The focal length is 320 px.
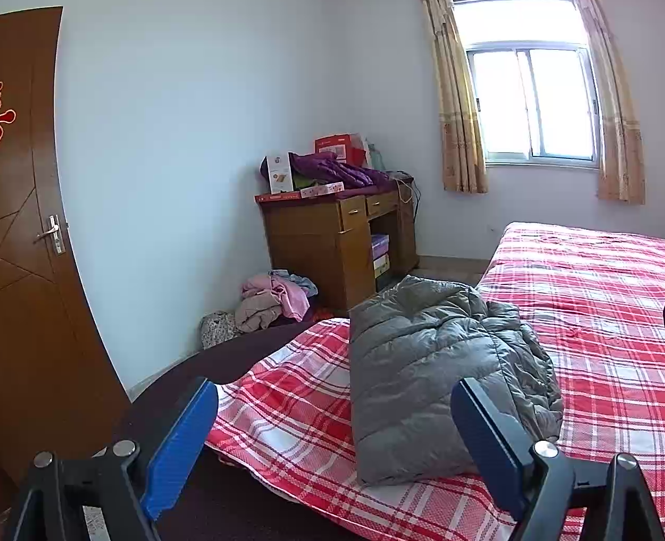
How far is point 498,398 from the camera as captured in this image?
0.930ft

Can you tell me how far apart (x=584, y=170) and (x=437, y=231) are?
137.8 cm

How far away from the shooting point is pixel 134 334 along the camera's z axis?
1.40 m

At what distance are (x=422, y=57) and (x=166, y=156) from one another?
6.959ft

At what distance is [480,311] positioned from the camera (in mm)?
475

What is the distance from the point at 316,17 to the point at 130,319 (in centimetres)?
280.0

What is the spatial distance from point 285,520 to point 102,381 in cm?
131.8

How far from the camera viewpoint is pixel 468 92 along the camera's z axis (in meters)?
2.04

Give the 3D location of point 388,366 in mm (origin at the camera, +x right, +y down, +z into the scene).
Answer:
(72, 121, 396)

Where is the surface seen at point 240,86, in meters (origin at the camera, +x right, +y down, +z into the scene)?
(-0.590, -1.206, 1.799)

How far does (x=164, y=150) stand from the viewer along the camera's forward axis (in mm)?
1465

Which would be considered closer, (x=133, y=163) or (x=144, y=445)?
(x=144, y=445)

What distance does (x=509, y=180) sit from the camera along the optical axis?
7.121 feet

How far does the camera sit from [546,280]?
76.4 cm

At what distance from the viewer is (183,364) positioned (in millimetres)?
598

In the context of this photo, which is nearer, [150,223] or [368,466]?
[368,466]
